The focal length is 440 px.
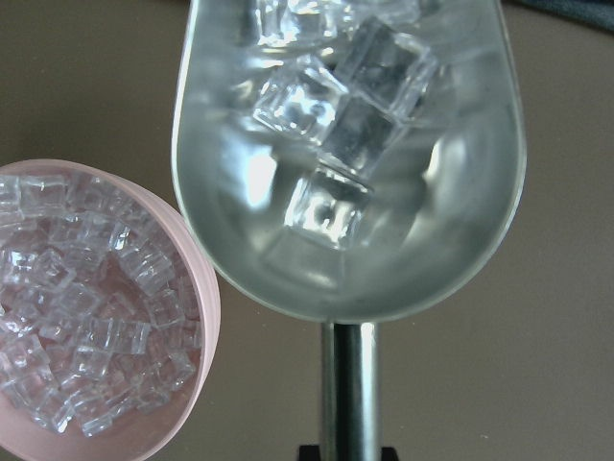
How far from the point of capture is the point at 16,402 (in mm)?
304

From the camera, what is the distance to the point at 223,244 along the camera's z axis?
0.12 metres

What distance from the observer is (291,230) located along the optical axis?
0.12 metres

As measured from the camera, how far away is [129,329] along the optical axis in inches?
12.35

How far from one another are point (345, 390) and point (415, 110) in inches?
3.16

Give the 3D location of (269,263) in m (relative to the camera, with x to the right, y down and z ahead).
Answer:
(-0.010, 0.009, 0.114)

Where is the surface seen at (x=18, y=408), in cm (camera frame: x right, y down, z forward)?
(-20.0, 12.4, 30.4)

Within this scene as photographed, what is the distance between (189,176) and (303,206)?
31 mm

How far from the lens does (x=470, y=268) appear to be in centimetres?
16.6

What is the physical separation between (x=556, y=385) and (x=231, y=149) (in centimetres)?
30.4

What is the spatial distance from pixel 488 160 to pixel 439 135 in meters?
0.08

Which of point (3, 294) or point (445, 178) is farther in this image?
point (3, 294)

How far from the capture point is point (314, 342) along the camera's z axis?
34.0cm

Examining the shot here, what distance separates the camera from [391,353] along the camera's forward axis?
1.085 ft

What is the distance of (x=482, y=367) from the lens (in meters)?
0.32

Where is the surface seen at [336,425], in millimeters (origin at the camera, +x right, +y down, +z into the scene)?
(5, 35, 80)

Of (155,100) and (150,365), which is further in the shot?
(155,100)

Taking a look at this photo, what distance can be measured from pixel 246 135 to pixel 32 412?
29.7 cm

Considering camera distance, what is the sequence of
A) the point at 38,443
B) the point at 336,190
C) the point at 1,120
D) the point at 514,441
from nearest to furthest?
the point at 336,190 < the point at 38,443 < the point at 514,441 < the point at 1,120

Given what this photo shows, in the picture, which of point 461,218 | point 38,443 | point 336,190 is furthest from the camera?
point 38,443

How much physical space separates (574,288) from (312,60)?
0.27m

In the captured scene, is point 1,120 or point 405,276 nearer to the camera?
point 405,276

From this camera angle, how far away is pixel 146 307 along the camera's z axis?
0.31m
